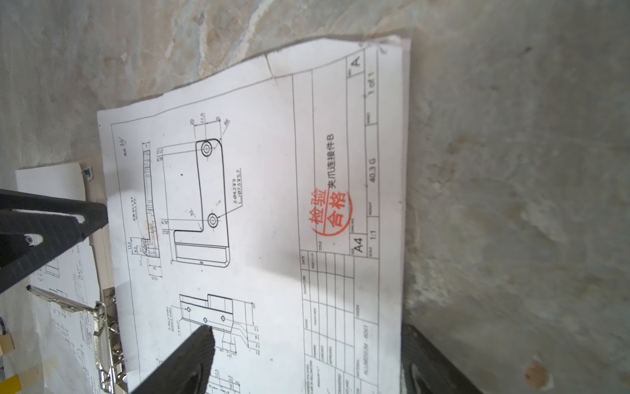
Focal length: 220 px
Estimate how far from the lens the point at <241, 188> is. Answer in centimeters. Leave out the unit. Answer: 12.8
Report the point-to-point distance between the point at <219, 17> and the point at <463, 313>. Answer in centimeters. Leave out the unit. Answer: 18.3
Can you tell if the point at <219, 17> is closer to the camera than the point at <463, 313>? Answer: nope
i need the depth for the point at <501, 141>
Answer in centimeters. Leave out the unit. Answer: 7.7
